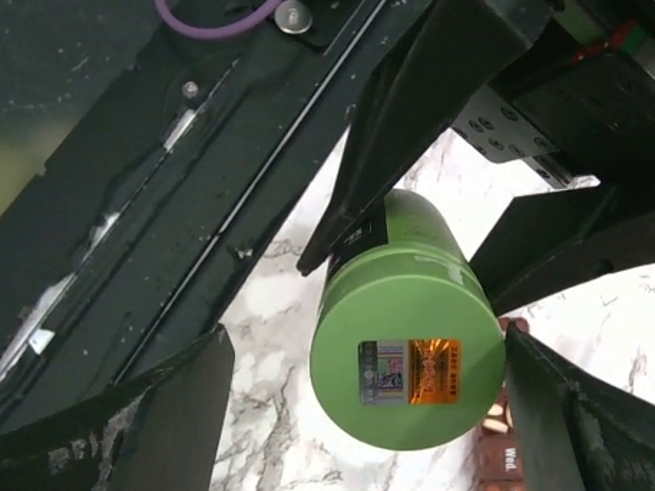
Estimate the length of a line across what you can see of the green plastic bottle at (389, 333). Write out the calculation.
Actual size ~ 4.7 cm
Edges: (312, 376), (479, 284)
Apparent size = sqrt((479 - 312)**2 + (376 - 284)**2) = 191 px
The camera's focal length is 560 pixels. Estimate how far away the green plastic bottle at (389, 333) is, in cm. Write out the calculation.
Distance = focal length * actual size / apparent size = 560 * 4.7 / 191 = 13.8 cm
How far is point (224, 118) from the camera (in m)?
0.422
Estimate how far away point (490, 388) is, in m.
0.143
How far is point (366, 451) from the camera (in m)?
0.394
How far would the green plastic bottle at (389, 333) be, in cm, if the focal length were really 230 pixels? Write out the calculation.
Distance = focal length * actual size / apparent size = 230 * 4.7 / 191 = 5.7 cm
